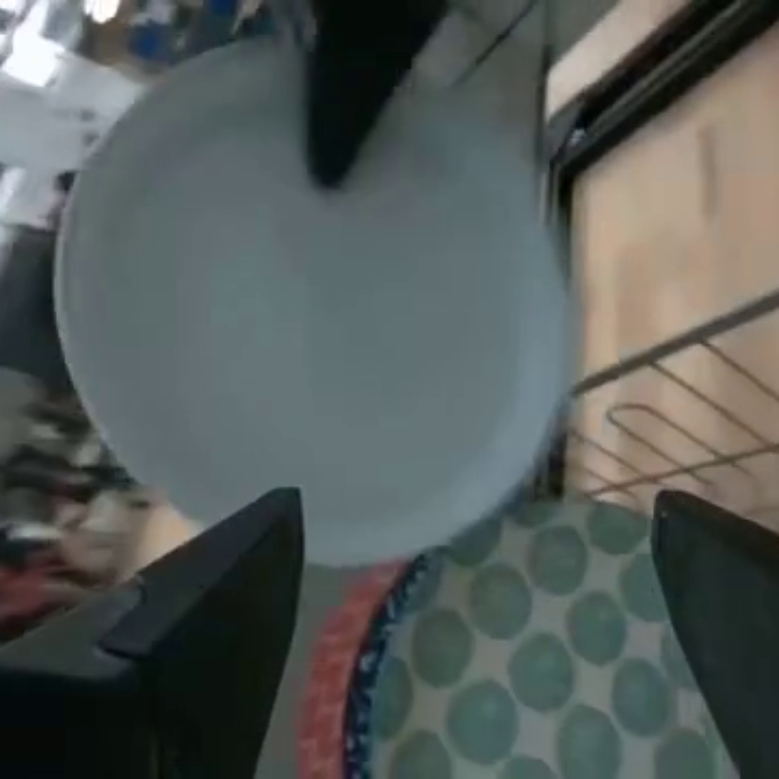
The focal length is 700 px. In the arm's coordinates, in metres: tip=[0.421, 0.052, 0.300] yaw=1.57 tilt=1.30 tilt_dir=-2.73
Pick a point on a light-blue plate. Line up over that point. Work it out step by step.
Light-blue plate: at (304, 304)
Going straight down, the gripper lands: right of the image
Gap right in the image ≈ -0.102 m
Gap up in the image ≈ 0.153 m
Image right, in the arm's axes = (cos(yaw), sin(yaw)) = (cos(1.57), sin(1.57)) = (0.001, 1.000)
Image up, in the arm's axes = (-sin(yaw), cos(yaw)) = (-1.000, 0.001)
Move = gap right × image right + gap up × image up = -0.102 × (0.001, 1.000) + 0.153 × (-1.000, 0.001) = (-0.153, -0.102) m
Goal = tip + move = (0.421, 0.052) + (-0.153, -0.102) = (0.268, -0.050) m
Distance to move = √((-0.153)² + (-0.102)²) = 0.184 m
Already lined up (within 0.02 m)? 0.184 ≥ 0.02, so no
